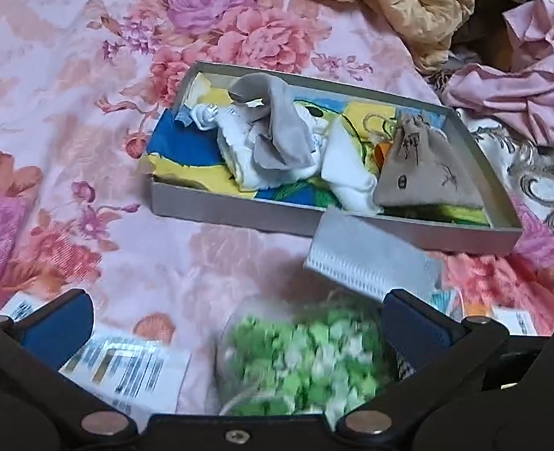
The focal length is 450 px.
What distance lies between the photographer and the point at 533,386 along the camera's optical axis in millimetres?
66

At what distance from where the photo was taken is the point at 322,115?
55.4 centimetres

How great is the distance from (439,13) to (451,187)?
1.417ft

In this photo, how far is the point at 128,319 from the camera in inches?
11.12

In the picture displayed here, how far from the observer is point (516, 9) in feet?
2.125

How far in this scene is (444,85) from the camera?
0.721 metres

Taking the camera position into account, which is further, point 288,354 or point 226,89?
point 226,89

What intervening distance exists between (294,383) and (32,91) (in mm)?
362

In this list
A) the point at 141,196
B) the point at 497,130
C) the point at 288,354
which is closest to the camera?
the point at 288,354

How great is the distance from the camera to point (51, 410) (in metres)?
0.060

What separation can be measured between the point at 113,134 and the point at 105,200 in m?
0.090

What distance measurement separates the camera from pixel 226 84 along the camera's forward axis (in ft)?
1.805

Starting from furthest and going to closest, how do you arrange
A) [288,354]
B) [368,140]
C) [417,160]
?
[368,140]
[417,160]
[288,354]

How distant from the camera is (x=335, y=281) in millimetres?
273

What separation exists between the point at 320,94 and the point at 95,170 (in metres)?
0.324

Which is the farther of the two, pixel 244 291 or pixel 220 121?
pixel 220 121

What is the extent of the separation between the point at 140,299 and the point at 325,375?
0.446 feet

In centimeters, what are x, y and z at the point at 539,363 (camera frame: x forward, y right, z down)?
(7.4, 5.1, 2.7)

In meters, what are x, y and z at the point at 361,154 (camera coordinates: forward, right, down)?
(0.507, 0.097, -0.080)

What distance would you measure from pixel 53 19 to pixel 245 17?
281 millimetres

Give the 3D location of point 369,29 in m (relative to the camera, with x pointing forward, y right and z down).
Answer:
(0.682, 0.158, -0.319)

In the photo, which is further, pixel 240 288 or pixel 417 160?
pixel 417 160

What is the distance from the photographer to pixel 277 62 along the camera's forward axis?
0.607m
